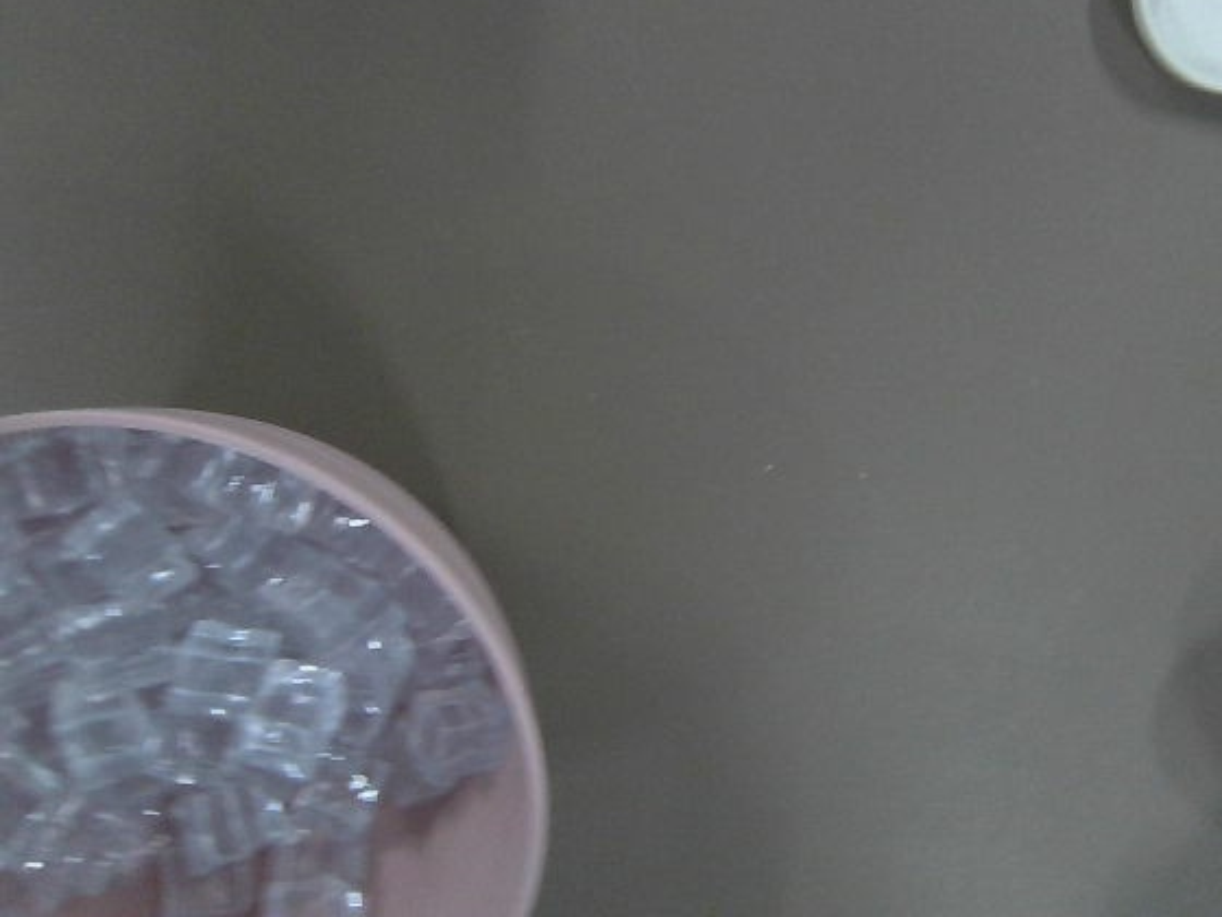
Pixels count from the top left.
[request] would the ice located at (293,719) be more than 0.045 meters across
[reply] no
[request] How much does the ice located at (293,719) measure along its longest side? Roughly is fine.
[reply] Roughly 0.03 meters at its longest.
